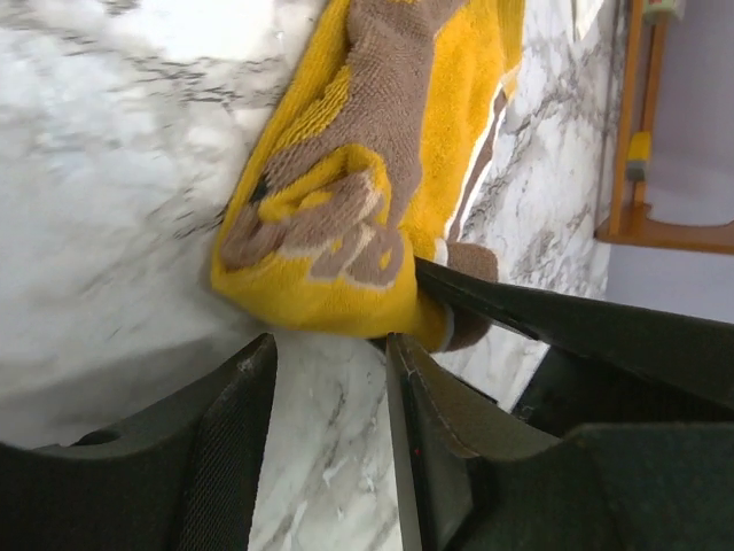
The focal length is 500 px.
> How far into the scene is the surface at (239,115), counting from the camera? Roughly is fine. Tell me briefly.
Approximately 14 cm.
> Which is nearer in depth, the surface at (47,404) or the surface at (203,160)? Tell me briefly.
Pretty sure it's the surface at (47,404).
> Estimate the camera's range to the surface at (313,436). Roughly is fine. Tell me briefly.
20 cm.
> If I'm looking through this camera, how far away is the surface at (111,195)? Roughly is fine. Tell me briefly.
It's 12 cm away.
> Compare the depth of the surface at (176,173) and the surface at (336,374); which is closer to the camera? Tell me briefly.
The surface at (176,173) sits closer.
